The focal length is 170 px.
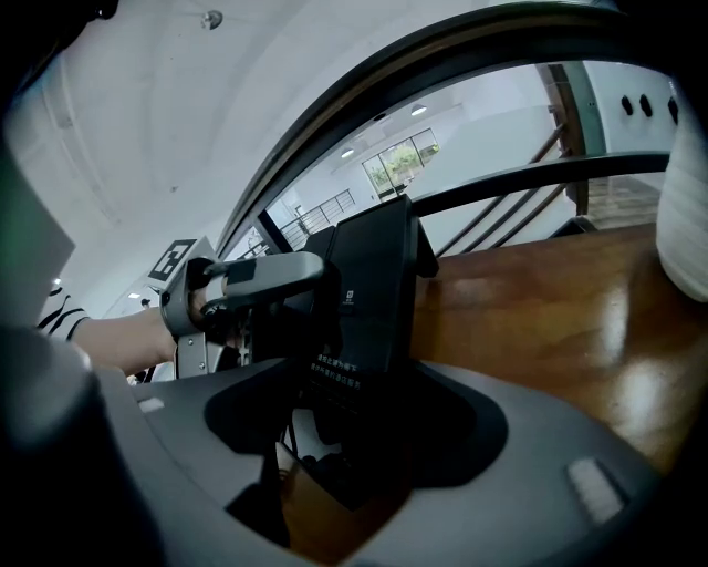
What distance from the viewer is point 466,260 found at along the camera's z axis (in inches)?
8.34

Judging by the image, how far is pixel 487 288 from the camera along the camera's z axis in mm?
159

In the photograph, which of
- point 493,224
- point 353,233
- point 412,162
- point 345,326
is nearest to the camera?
point 345,326

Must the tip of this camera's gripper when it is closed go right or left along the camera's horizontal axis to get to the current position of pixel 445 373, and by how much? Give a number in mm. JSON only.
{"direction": "right", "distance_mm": 57}

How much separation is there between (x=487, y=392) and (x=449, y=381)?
19 millimetres

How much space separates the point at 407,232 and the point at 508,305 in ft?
0.426

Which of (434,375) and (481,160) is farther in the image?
(481,160)

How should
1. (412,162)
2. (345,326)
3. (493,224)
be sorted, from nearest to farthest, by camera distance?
(345,326) → (493,224) → (412,162)

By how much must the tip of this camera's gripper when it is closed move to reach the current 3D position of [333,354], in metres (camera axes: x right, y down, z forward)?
(-0.007, -0.003, 0.002)

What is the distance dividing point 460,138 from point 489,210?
77.6cm

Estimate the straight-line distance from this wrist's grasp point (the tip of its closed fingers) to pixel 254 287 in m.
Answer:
0.084

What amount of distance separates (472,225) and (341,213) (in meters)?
5.059

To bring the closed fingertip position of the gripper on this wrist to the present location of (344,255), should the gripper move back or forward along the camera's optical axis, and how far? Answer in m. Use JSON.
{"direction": "forward", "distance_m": 0.024}

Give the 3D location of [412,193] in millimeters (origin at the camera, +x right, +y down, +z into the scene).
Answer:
(588, -891, 1526)

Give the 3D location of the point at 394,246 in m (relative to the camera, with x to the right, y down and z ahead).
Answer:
(0.028, -0.024, 0.112)

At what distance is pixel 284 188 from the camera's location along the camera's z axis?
0.375 meters

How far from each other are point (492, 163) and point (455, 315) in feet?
6.283

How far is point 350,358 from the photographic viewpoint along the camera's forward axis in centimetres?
10.3

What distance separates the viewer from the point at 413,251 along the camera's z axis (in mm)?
113

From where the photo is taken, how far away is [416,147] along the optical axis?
4.495 meters

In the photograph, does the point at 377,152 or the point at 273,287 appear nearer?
the point at 273,287

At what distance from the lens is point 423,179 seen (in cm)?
144.3

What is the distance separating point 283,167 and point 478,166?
1790 millimetres

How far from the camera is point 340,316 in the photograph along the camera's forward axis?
4.52 inches

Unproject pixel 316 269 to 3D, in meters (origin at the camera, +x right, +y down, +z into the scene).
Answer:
(-0.027, -0.009, 0.121)

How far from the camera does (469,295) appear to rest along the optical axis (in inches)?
6.59

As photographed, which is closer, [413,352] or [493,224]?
[413,352]
